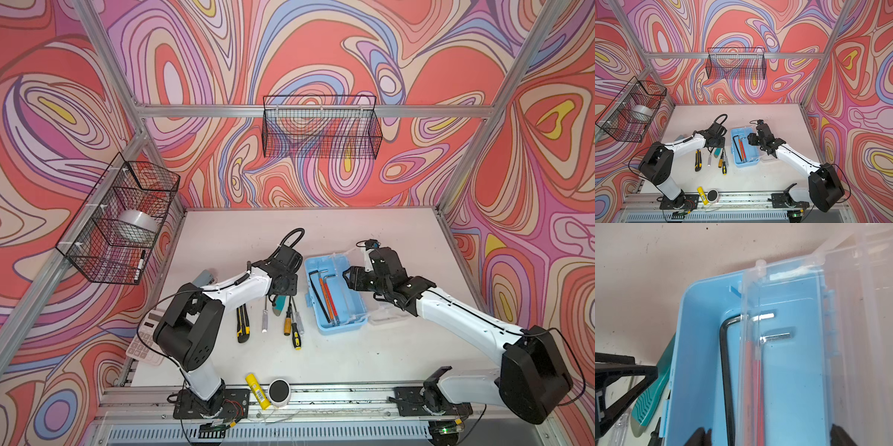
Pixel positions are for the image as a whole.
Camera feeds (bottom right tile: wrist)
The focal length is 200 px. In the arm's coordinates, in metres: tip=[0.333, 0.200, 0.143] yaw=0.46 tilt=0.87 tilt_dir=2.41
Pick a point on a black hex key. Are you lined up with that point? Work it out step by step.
Black hex key: pixel (726, 381)
Where the gripper would land if it went straight down: (813, 414)
Offset right in the image ≈ -0.104 m
Offset up in the image ≈ 0.034 m
Image right, in the arm's axes = (cos(yaw), sin(yaw)) = (cos(0.46), sin(0.46)) = (0.896, 0.444)
Image up, in the arm's axes = (-sin(yaw), cos(yaw)) = (-0.444, 0.896)
Move = offset right · image right + offset up · image up = -0.104 · (0.896, 0.444) + 0.034 · (-0.444, 0.896) = (-0.108, -0.016) m
Target = tip + move = (0.333, 0.200) + (-0.108, -0.016) = (0.225, 0.184) m
Distance to move = √((-0.108)² + (-0.016)²) = 0.109 m
Lined up (within 0.02 m)? 0.109 ≥ 0.02, so no
